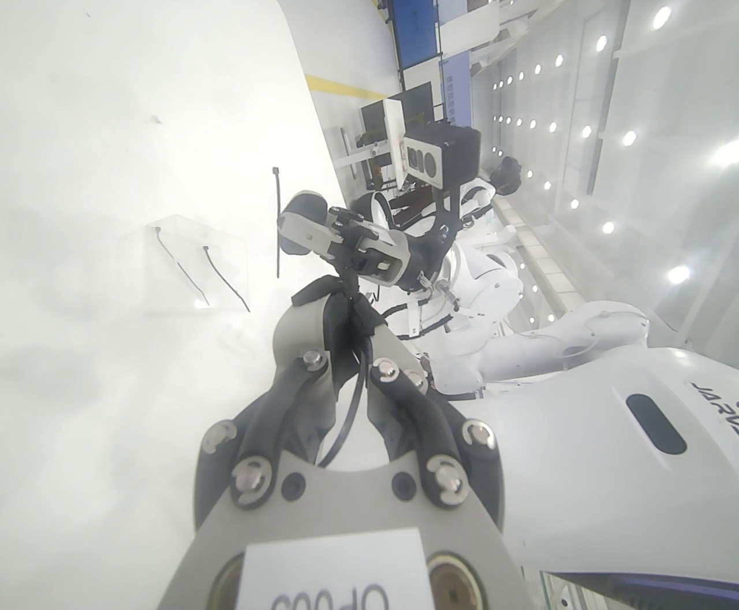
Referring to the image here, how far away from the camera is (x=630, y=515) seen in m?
0.258

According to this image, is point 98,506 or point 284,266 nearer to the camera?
point 98,506

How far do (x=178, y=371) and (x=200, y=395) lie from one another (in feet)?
0.127

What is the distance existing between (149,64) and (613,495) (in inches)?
26.55

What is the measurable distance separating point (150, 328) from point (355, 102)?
378.5 centimetres

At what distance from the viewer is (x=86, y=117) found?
8.84 inches

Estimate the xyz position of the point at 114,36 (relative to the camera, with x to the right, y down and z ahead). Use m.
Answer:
(-0.233, -0.258, 0.249)

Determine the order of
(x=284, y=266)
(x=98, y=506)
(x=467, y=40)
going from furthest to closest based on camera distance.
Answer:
1. (x=467, y=40)
2. (x=284, y=266)
3. (x=98, y=506)

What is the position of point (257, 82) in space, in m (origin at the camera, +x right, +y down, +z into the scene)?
(-0.169, -0.378, 0.443)

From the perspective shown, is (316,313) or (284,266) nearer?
(316,313)

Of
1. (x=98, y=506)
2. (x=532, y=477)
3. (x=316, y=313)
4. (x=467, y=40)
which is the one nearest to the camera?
(x=316, y=313)

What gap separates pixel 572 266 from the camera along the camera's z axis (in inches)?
197.68

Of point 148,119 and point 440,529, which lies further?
point 148,119

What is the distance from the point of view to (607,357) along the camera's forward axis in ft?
1.233

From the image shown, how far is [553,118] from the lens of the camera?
512.4 centimetres

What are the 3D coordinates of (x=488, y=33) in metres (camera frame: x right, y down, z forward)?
(2.546, -5.138, 4.917)

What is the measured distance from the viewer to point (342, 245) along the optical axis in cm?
21.3

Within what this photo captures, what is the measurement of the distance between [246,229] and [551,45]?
764.1cm

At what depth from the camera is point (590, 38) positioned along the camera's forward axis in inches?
162.49

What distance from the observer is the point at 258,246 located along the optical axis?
1.344 ft

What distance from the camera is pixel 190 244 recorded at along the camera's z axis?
0.993 feet

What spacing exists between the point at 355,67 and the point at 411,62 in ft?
7.337

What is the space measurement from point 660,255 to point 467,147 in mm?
5410
